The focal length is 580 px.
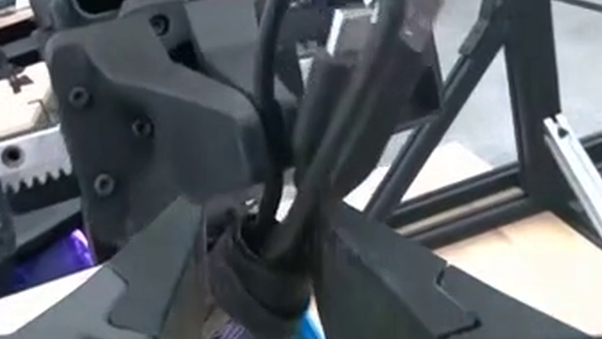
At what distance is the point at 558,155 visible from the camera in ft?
2.02

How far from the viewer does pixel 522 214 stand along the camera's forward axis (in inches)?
26.04

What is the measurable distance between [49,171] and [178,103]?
6.0cm

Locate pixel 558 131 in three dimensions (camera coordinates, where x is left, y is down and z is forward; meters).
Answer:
(-0.247, -0.039, 0.611)

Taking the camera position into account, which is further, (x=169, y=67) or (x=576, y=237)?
(x=576, y=237)

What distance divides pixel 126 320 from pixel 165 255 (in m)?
0.02

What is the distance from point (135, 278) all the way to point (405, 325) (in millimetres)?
32

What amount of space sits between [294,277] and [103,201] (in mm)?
66

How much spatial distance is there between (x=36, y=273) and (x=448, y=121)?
91.6 cm

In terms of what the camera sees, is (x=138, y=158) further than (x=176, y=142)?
Yes

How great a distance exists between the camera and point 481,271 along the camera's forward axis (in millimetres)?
605

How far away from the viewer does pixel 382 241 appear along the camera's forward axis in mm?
87

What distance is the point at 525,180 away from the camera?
0.66 metres

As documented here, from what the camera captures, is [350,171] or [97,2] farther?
[97,2]

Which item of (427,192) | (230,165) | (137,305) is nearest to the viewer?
(137,305)

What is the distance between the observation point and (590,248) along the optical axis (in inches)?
23.79

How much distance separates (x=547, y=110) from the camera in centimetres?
60.7

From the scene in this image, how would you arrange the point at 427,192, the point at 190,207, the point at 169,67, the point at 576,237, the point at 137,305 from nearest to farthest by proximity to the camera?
the point at 137,305, the point at 190,207, the point at 169,67, the point at 576,237, the point at 427,192

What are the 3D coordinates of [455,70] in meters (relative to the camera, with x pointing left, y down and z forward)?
(-0.144, -0.095, 0.574)

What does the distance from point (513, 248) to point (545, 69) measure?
17.9cm

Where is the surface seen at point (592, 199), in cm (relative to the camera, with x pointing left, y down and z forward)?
(-26.8, 2.6, 59.6)

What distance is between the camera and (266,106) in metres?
0.12

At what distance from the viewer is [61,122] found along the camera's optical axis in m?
0.14
